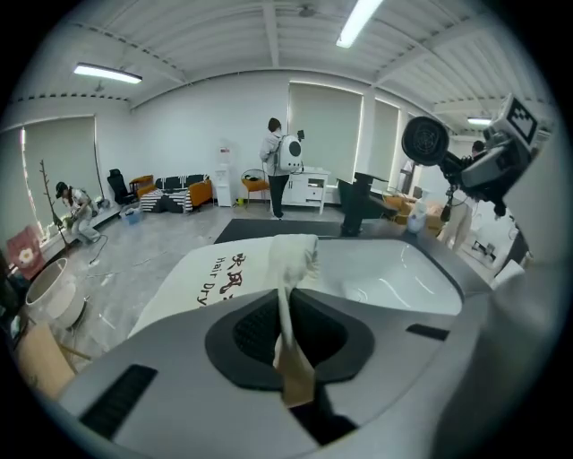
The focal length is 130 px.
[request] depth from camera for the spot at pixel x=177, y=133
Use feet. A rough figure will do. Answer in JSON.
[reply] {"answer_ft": 7}
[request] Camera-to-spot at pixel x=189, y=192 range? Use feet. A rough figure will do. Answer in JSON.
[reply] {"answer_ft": 7}
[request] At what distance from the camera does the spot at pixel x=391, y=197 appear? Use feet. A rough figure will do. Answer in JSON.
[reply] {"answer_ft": 5}
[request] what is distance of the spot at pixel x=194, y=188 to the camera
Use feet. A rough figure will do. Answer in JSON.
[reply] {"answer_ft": 7}
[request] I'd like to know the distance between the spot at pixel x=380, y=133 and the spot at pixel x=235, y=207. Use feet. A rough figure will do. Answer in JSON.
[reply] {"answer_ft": 12}
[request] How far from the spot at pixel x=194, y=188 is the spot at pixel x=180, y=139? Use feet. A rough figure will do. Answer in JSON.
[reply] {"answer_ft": 4}
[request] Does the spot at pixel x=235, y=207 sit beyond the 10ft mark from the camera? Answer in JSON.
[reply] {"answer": false}
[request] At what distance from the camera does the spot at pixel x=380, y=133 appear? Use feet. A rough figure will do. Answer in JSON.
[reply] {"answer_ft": 7}
